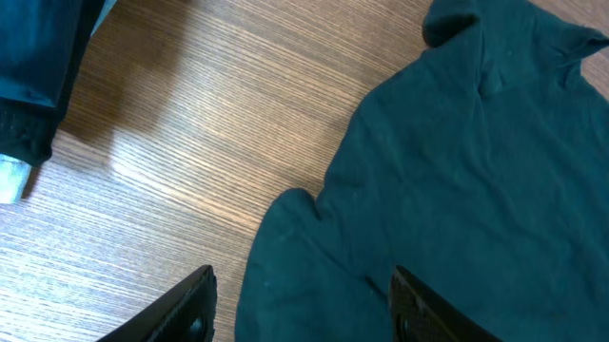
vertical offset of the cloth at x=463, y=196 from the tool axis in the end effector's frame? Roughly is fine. 6 centimetres down
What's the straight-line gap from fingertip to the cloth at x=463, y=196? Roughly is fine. 22 centimetres
